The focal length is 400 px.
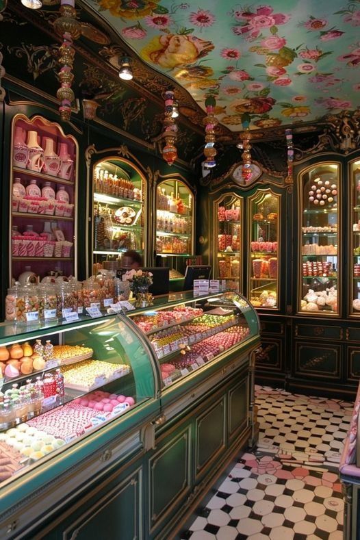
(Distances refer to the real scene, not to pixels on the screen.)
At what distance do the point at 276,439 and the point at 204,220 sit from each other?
144 inches

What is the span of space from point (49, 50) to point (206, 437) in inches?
133

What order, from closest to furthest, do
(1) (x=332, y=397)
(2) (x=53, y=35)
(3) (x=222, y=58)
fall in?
(2) (x=53, y=35) < (3) (x=222, y=58) < (1) (x=332, y=397)

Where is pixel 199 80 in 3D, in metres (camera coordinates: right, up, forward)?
(0.21, 2.03, 4.31)

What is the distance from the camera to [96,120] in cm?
421

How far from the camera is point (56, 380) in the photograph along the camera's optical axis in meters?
2.16

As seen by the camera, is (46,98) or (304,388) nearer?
(46,98)

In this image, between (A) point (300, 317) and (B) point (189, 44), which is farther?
(A) point (300, 317)

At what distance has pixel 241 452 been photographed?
3.90m

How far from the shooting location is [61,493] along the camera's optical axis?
167 centimetres

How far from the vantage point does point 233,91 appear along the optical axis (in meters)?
4.64

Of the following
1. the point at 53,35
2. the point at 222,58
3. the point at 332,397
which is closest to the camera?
the point at 53,35

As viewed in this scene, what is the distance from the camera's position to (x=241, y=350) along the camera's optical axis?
12.5ft

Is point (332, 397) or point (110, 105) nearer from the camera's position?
point (110, 105)

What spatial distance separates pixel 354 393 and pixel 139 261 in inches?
138

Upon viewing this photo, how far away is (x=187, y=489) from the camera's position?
9.39ft

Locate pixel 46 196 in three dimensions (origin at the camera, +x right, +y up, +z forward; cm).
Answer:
(-125, 69, 377)

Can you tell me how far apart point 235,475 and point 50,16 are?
4066mm

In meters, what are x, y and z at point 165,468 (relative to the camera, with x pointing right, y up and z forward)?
(-0.09, -1.26, 2.54)

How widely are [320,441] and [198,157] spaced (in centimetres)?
449

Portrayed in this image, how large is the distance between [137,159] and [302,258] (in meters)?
2.85

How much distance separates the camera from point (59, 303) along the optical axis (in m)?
2.38

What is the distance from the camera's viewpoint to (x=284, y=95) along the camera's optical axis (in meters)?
4.79
